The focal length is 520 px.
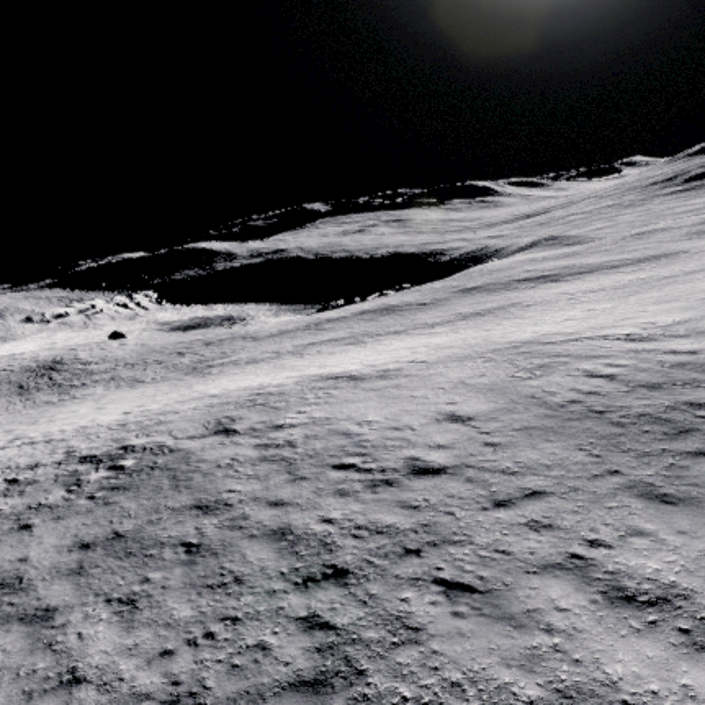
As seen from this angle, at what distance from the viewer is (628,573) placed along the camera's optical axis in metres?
7.89

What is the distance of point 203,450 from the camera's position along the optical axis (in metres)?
17.0

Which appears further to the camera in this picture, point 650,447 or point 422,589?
point 650,447

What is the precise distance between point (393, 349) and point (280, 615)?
2327cm

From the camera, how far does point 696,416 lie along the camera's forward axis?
1184 centimetres

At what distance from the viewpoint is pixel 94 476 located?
1679cm

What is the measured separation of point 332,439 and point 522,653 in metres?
9.00

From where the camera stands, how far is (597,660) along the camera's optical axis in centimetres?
671

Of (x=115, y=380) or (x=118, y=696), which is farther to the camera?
(x=115, y=380)

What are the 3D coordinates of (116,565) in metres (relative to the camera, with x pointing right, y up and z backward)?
(-4.69, -4.23, -11.53)

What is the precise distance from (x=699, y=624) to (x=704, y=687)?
961 millimetres

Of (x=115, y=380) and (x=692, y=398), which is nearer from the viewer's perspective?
(x=692, y=398)

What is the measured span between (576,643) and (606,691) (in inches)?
28.3

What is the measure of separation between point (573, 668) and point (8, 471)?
62.0 feet

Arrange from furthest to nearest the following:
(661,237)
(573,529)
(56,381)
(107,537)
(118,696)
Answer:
(661,237), (56,381), (107,537), (573,529), (118,696)

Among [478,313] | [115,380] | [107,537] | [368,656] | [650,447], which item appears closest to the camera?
[368,656]

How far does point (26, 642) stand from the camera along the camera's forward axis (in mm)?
9874

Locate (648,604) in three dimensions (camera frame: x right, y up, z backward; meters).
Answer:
(4.12, -3.47, -7.27)

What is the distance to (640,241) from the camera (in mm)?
66017

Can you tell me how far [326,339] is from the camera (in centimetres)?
4655

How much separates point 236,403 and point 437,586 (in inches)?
617

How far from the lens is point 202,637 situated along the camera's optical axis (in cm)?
893

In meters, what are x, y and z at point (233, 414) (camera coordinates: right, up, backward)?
(-4.42, -2.26, -20.64)
